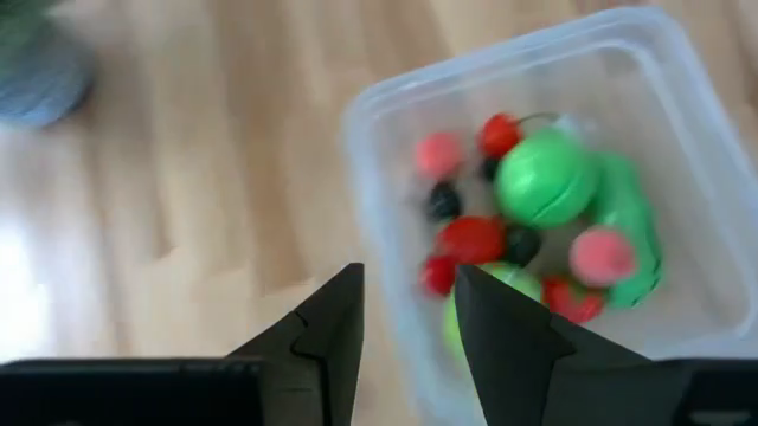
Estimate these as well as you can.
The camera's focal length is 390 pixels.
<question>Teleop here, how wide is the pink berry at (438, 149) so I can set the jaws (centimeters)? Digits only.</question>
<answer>2.8</answer>
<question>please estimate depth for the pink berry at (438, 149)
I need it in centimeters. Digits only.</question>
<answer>22.7</answer>
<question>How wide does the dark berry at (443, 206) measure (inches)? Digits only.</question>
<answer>0.8</answer>
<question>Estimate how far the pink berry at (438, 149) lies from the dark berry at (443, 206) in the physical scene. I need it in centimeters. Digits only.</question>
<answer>3.4</answer>
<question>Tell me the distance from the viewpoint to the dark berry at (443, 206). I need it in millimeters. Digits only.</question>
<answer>228</answer>
